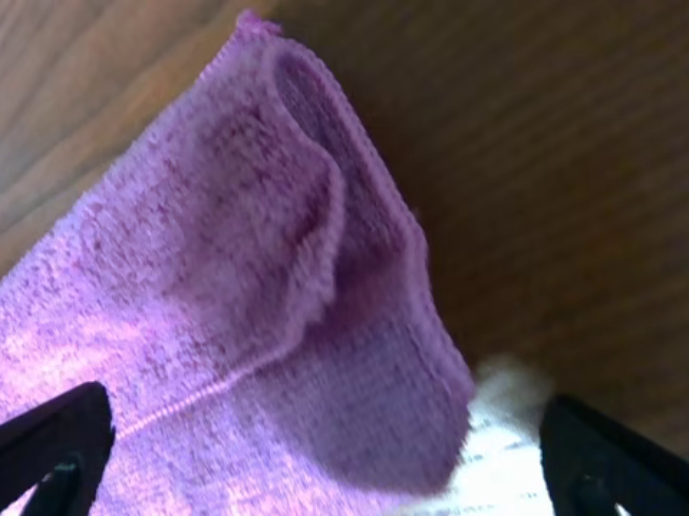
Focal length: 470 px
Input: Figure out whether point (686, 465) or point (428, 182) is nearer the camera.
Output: Point (686, 465)
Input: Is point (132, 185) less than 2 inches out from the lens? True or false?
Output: False
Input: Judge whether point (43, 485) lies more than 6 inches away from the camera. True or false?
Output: False
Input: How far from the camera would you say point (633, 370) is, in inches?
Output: 3.5 inches
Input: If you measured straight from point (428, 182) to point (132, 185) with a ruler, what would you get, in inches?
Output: 2.6 inches
